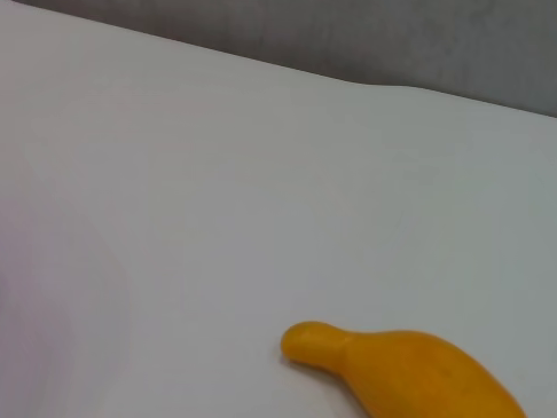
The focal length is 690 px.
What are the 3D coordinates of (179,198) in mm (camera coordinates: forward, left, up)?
(421, 59, 6)

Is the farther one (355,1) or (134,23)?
(134,23)

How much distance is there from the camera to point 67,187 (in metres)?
0.419

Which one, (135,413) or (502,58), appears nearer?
(135,413)

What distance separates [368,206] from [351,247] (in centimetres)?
4.5

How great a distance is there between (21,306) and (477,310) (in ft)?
0.748

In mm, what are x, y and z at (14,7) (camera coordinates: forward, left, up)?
(645, 238, 183)

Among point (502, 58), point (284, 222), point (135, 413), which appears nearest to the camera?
point (135, 413)

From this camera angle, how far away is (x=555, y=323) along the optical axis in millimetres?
360

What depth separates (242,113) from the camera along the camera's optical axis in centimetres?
51.9

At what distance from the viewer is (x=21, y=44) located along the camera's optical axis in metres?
0.577

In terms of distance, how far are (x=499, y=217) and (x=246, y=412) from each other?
221mm

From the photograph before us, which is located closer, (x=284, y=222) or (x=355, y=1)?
(x=284, y=222)

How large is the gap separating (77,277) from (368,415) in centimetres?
16.0

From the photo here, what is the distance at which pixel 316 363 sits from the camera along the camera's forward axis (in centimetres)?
31.7

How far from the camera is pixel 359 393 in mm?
299

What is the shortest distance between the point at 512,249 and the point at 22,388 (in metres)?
0.274

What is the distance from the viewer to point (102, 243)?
1.250 feet

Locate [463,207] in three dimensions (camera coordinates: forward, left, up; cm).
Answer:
(44.0, -11.9, 0.1)

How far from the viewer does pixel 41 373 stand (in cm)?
30.9

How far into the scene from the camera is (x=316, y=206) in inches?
16.83

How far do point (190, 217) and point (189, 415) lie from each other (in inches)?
5.43

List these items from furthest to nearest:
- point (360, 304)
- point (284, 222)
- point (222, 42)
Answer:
point (222, 42) → point (284, 222) → point (360, 304)
